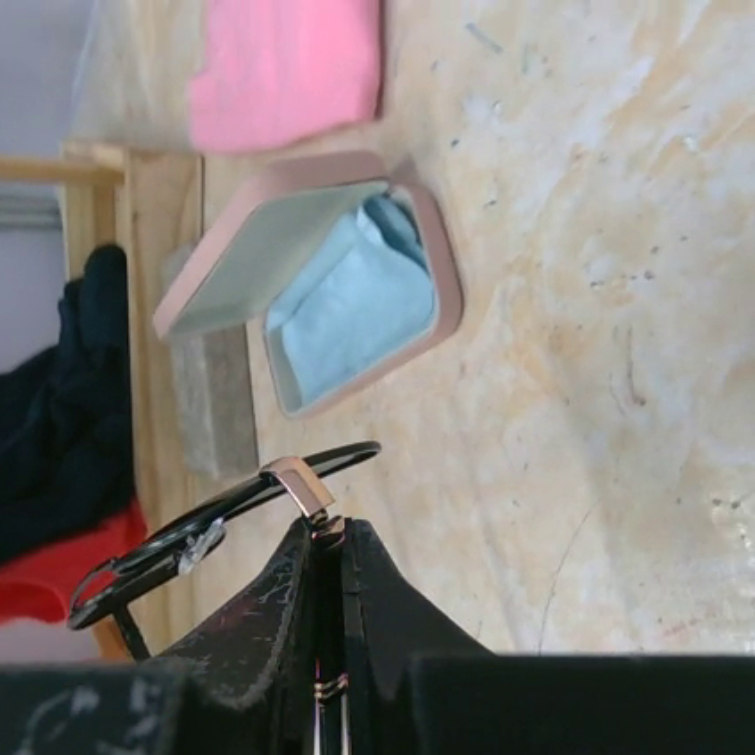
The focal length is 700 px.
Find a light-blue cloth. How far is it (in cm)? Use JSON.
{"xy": [361, 298], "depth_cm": 34.4}
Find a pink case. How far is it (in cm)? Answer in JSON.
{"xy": [286, 209], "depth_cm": 28.0}
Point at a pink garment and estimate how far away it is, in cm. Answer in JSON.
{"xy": [290, 75], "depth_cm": 35.1}
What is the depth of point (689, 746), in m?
0.031
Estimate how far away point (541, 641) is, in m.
0.283
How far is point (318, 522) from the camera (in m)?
0.133
